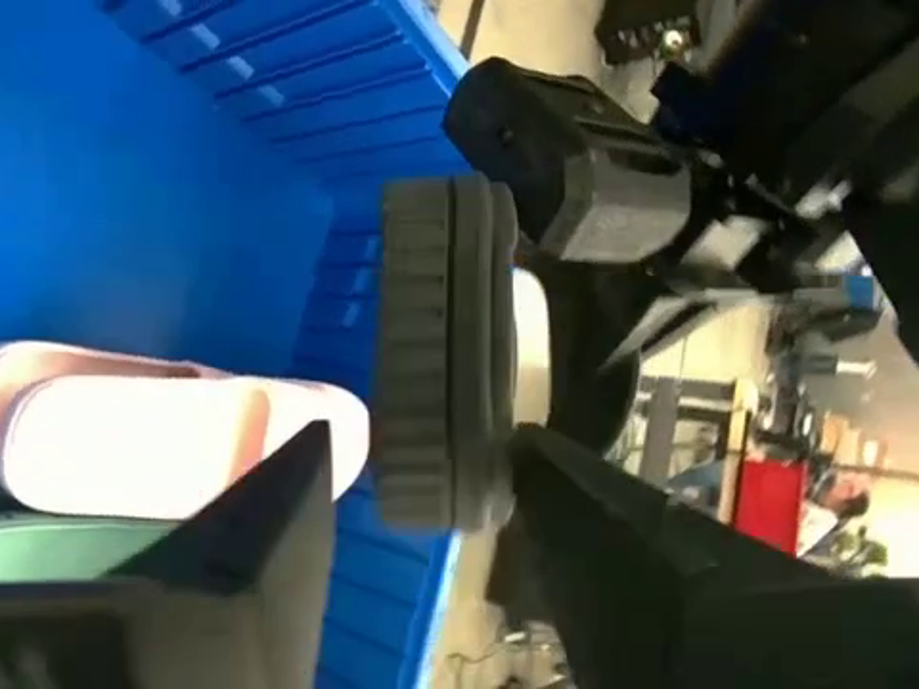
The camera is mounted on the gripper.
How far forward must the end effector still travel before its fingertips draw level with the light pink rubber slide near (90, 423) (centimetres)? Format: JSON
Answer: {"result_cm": 19.0}
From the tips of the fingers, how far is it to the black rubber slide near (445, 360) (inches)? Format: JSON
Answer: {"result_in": 0.6}
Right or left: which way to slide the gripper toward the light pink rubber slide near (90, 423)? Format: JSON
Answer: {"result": "left"}
